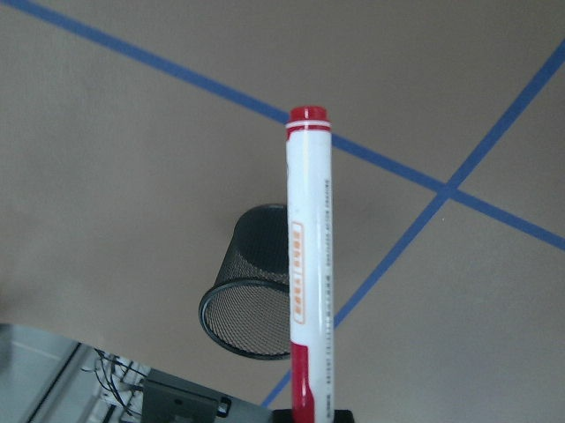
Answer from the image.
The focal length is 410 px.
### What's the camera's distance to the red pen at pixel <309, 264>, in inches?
4.8

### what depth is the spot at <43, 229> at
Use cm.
42.1

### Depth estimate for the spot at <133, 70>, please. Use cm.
30.6

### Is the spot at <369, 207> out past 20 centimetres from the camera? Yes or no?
yes

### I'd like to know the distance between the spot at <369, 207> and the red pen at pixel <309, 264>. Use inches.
9.2

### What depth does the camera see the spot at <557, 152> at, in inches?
11.7

